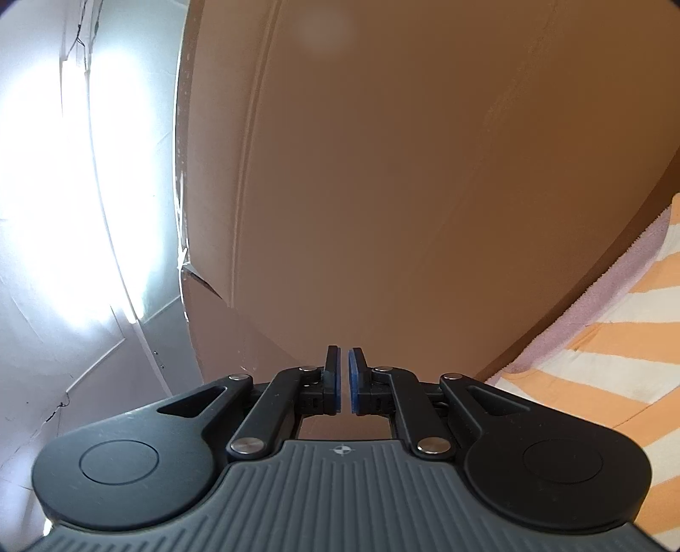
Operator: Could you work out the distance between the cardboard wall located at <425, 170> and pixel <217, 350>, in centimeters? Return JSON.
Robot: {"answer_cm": 62}
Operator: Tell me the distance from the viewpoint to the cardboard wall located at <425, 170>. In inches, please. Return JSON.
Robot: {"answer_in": 9}
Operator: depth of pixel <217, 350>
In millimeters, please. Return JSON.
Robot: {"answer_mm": 678}
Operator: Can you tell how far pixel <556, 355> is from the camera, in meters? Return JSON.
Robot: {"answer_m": 0.21}
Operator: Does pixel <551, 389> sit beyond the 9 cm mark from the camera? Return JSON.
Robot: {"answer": true}
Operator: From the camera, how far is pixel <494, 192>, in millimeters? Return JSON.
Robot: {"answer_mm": 216}
